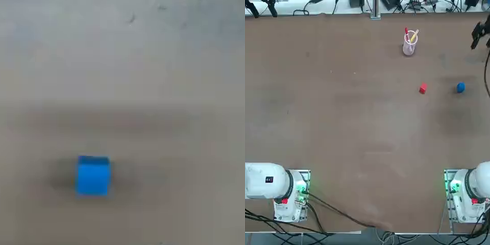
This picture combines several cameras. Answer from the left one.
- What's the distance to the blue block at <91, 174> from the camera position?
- 38.7 cm
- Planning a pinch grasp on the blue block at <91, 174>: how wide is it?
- 4.0 cm
